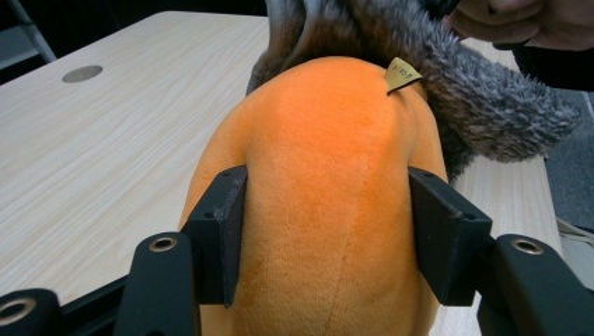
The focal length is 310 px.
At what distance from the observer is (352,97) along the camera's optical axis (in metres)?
0.09

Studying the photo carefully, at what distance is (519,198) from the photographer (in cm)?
20.4

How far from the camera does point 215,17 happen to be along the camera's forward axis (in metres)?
0.53

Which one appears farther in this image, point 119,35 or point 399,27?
point 119,35

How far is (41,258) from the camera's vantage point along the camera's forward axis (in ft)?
0.64

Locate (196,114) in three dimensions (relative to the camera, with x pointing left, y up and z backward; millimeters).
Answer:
(101, 55, -306)

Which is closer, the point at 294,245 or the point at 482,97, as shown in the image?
the point at 294,245

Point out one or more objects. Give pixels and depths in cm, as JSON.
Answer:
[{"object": "small yellow tag", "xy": [402, 74], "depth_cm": 11.3}, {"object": "orange plush toy", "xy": [329, 210], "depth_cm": 8.0}]

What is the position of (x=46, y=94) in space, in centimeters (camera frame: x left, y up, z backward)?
(30.1, 8.9, -36.3)

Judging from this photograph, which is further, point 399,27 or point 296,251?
point 399,27

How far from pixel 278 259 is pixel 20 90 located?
0.47 meters

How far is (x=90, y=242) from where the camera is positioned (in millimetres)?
202

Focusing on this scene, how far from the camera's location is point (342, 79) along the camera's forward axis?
0.10m

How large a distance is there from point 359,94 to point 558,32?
0.622 ft

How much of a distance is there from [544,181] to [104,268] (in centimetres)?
30.0

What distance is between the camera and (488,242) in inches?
2.51

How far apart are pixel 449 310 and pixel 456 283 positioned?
10.8cm

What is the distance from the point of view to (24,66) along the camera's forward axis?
1593 millimetres
